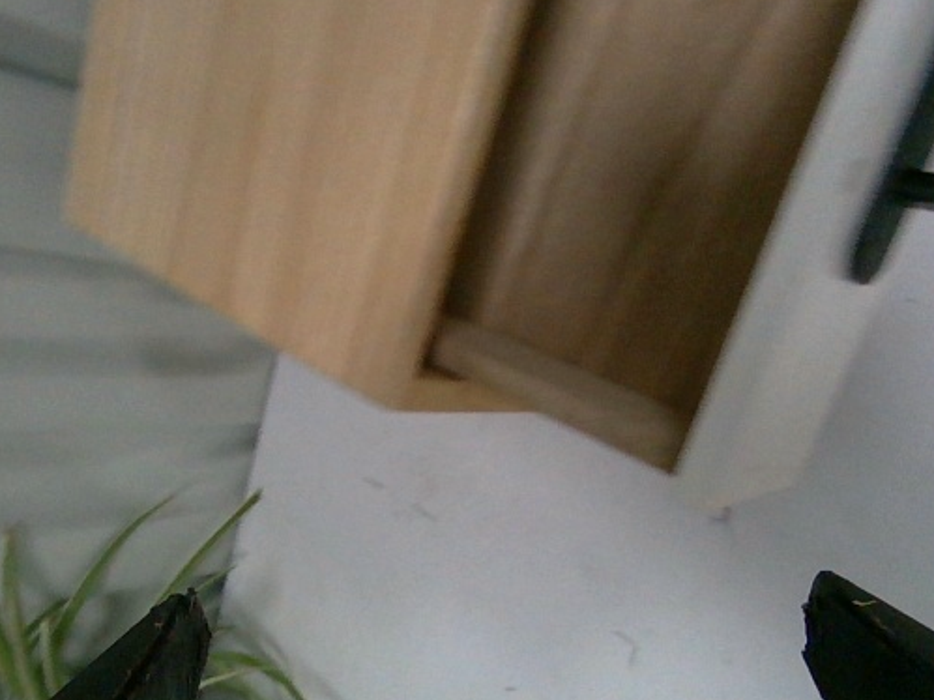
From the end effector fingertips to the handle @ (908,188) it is 14.2 centimetres.
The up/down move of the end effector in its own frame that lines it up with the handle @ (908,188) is 3.2 centimetres up.
